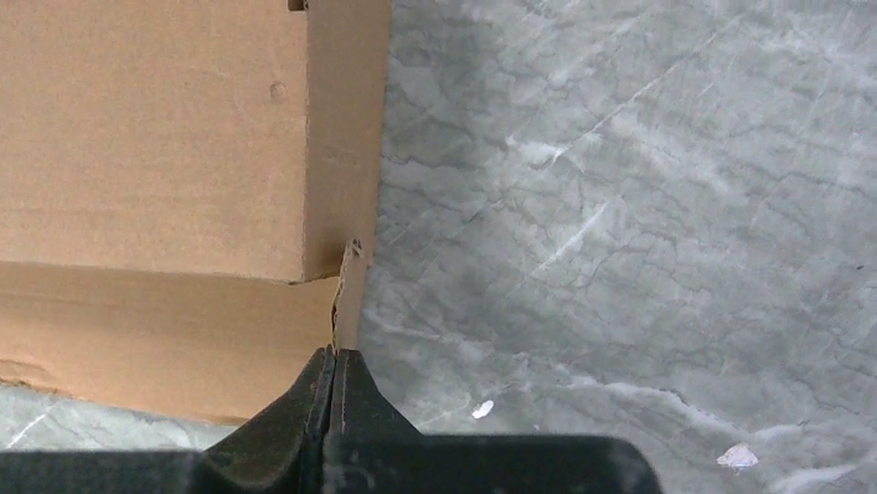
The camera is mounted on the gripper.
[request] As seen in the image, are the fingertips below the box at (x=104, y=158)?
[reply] Yes.
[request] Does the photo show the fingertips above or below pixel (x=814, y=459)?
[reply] The fingertips appear above pixel (x=814, y=459) in the photo.
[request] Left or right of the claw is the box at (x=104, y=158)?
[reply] Easy: left.
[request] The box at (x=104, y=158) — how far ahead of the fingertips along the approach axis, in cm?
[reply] 3.2 centimetres ahead.
